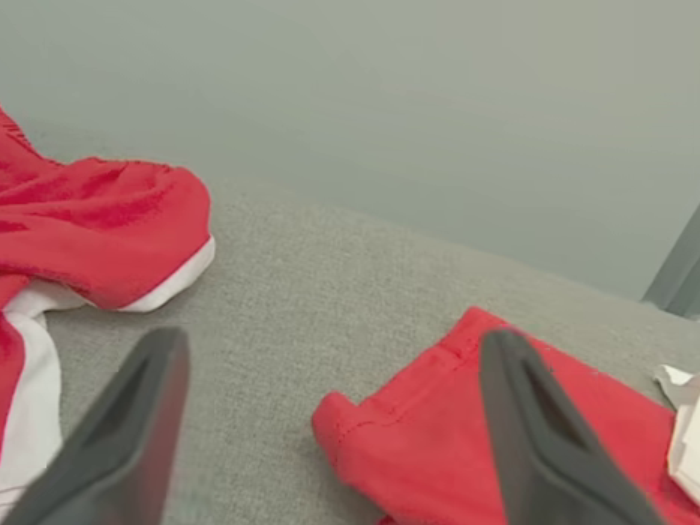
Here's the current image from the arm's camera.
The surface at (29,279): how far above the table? roughly 0.021 meters
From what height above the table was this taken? roughly 0.206 meters
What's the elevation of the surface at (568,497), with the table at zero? roughly 0.149 meters
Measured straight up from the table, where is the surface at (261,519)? roughly 0.000 meters
